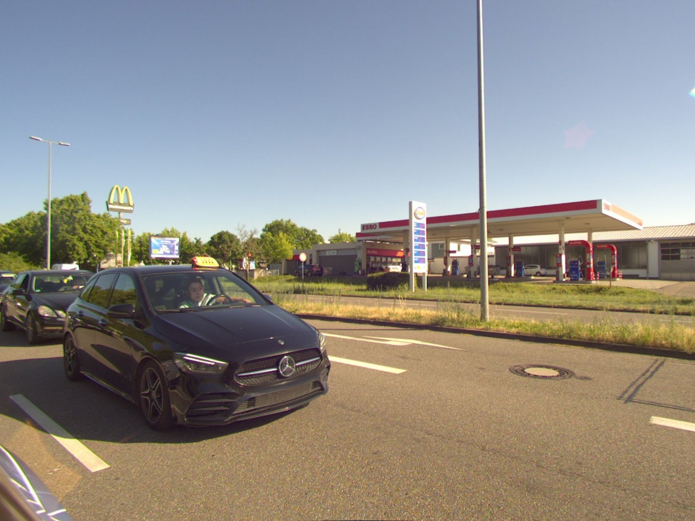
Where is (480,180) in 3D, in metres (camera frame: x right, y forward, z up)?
(3.02, 9.68, 1.76)

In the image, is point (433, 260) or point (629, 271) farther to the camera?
point (433, 260)

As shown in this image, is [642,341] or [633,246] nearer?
[642,341]

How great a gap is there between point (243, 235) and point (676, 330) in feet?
143

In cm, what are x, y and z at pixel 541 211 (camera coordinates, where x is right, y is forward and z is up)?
(1500, 3290, 367)

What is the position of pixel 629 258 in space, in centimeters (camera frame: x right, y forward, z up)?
(3244, 4855, 26)

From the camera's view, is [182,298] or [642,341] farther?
[642,341]

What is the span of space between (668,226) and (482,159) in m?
57.8

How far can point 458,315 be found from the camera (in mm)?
9999

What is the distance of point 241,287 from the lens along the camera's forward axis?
5.74m

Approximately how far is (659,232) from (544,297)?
3598 centimetres

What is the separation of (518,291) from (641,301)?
31.5 ft

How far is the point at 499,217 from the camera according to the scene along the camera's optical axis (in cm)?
3527

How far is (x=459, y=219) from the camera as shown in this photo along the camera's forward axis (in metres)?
37.8

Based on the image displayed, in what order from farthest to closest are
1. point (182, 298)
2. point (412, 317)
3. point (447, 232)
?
point (447, 232) > point (412, 317) > point (182, 298)

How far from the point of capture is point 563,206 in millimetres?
31785

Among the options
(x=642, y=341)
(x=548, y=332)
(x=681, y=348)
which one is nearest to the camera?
(x=681, y=348)

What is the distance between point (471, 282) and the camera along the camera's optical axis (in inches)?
1355

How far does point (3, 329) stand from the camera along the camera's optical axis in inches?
428

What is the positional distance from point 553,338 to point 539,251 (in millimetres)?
52279

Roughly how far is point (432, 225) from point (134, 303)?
118 feet

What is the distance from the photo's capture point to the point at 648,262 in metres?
47.1

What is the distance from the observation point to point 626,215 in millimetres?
35660
